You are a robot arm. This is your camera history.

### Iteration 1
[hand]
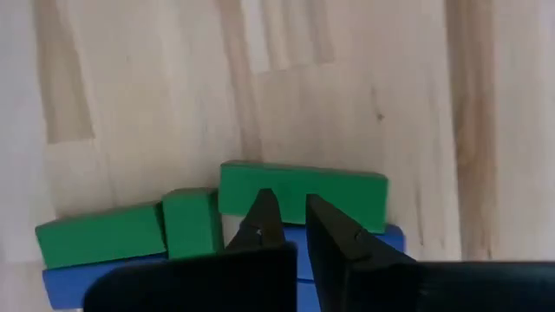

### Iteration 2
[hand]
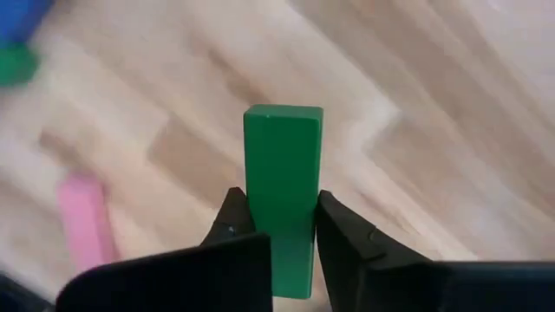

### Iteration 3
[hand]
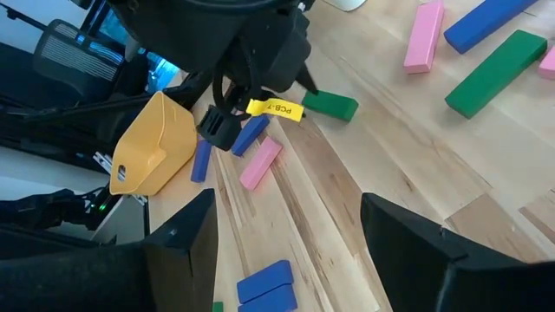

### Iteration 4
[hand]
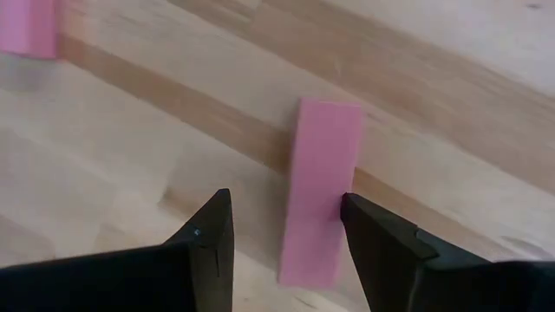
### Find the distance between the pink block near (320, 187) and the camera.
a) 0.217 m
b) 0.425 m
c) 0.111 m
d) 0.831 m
c

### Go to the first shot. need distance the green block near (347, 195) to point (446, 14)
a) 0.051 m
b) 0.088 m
b

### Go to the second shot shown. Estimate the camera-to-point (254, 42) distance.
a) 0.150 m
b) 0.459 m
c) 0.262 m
a

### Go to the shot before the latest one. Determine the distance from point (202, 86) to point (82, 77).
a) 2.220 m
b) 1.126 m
a

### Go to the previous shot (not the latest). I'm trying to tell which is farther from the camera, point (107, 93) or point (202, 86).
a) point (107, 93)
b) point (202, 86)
a

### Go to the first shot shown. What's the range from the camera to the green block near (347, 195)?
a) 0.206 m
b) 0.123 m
b

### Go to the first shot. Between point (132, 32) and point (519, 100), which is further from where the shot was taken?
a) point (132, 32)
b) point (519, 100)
a

